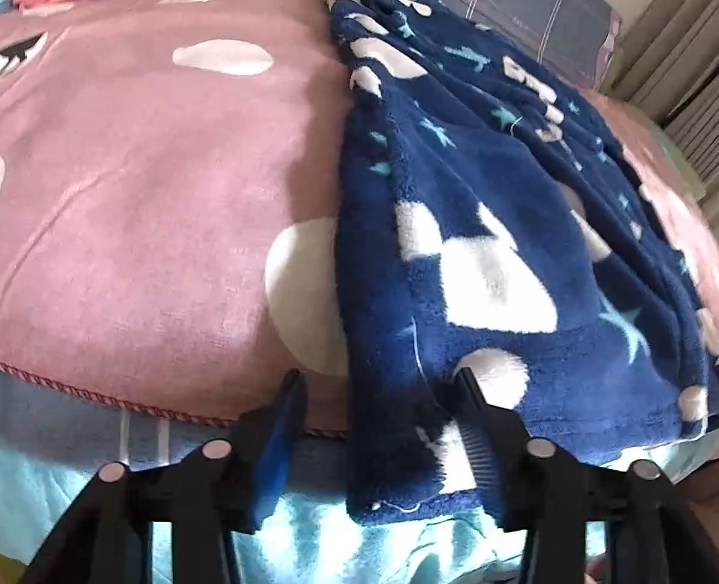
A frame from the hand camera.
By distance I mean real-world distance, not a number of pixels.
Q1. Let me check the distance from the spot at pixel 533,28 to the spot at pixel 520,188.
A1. 1.262 m

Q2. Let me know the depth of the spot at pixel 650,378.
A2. 0.161 m

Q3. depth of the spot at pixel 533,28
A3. 0.951 m

